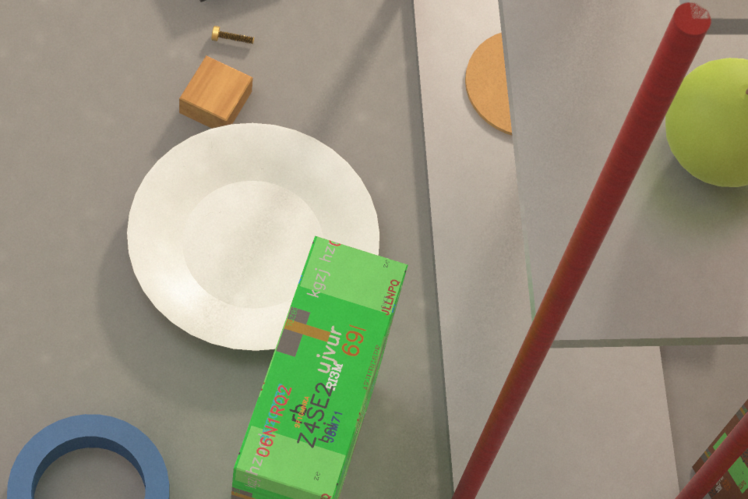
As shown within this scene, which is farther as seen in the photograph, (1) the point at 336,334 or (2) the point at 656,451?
(2) the point at 656,451

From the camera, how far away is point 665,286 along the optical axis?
963 mm

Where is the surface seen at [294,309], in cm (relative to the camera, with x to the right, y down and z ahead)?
(-4.8, 3.6, 106.6)

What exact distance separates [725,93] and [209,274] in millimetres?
474

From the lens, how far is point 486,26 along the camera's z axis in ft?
4.583

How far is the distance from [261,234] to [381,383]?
14.3cm

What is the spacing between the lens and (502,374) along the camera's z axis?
1.273 metres

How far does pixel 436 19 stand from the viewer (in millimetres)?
1395

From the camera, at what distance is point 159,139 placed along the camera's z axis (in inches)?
52.71

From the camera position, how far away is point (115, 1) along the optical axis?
1.387m

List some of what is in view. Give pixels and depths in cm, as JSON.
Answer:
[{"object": "plate", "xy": [241, 228], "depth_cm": 131.0}, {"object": "block", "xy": [215, 93], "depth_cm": 133.3}]

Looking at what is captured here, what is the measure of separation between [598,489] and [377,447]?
15.7 cm

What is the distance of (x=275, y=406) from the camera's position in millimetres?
1039

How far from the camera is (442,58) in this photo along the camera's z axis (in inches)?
54.36

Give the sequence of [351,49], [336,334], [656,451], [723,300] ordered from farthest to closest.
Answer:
1. [351,49]
2. [656,451]
3. [336,334]
4. [723,300]

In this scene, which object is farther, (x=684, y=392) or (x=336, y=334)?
(x=684, y=392)

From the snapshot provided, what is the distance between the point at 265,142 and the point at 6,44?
21.6 cm

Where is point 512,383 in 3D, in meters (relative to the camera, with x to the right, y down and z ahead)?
(0.077, 0.074, 0.986)
